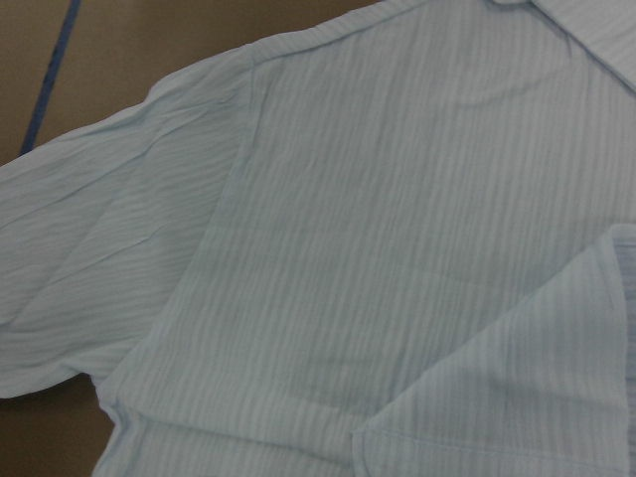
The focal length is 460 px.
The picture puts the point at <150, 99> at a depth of 30.2 centimetres.
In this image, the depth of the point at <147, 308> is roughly 27.1 centimetres.
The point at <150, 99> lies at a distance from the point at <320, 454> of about 23.9 centimetres.
